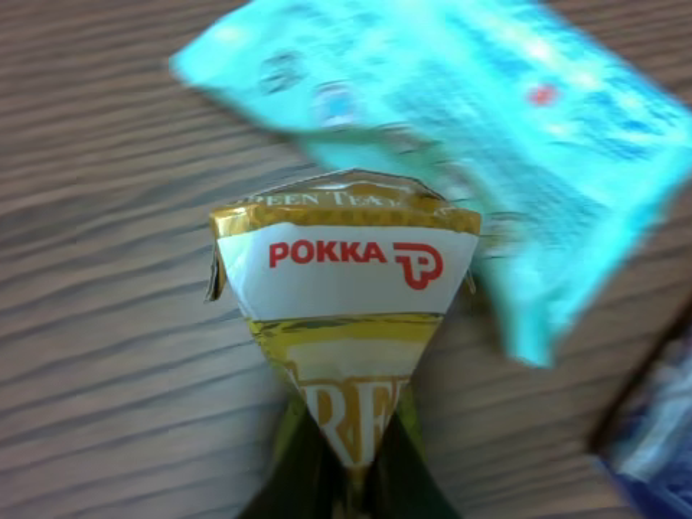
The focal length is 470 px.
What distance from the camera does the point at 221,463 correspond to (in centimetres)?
14.2

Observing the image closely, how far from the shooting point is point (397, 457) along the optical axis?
0.07 m

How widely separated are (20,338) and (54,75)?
8.3 centimetres

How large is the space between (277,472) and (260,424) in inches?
3.19

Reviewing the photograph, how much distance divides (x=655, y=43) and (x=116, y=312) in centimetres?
19.2

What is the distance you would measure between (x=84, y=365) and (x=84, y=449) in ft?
0.08

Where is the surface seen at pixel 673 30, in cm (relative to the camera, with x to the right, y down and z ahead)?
(10.7, -7.4, 14.9)

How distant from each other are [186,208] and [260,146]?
0.03 meters

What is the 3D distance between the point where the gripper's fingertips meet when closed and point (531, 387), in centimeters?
7.4

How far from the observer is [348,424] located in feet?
0.26

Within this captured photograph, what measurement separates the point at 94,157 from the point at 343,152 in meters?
0.08

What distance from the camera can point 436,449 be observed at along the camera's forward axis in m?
0.14

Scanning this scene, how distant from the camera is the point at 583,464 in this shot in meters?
0.14

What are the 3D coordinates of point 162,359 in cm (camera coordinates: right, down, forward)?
(-5.6, 3.1, 14.3)

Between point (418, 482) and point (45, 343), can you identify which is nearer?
point (418, 482)

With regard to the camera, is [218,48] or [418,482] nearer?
[418,482]

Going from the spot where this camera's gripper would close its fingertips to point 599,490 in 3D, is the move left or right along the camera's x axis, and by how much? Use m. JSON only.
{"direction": "right", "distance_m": 0.077}

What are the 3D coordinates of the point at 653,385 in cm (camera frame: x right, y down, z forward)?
(9.4, 3.8, 14.0)

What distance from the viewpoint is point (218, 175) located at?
14.6 cm

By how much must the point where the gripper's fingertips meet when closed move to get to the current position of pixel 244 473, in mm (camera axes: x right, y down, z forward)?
(-31, 30, 46)

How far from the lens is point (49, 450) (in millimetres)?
142

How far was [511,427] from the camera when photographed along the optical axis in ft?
0.47

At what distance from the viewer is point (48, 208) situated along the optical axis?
0.477 feet

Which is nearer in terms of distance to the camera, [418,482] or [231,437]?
[418,482]

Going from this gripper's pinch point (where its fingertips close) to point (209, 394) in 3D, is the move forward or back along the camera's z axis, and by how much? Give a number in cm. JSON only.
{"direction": "forward", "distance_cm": 4.8}
